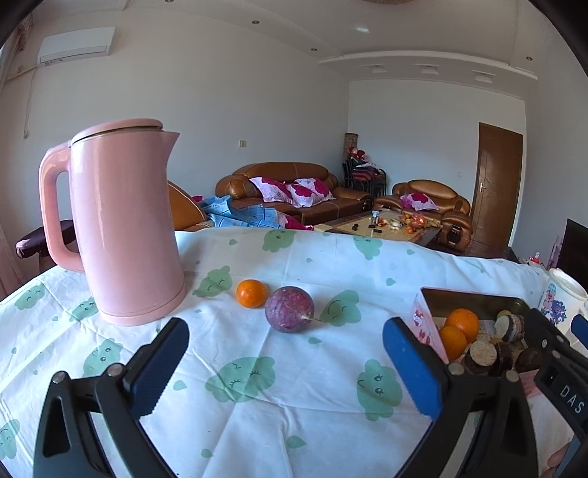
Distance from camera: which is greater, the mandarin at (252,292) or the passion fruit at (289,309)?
The mandarin
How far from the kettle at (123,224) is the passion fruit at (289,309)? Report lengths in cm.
About 19.7 cm
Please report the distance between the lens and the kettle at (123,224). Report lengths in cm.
About 20.0 cm
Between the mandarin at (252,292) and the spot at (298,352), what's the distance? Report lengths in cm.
About 9.3 cm
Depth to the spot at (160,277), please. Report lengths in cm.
About 24.2 cm
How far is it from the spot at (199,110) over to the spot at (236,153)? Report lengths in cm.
About 74.0 cm
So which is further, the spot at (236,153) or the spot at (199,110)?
The spot at (236,153)
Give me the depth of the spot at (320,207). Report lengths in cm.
About 267.6 cm
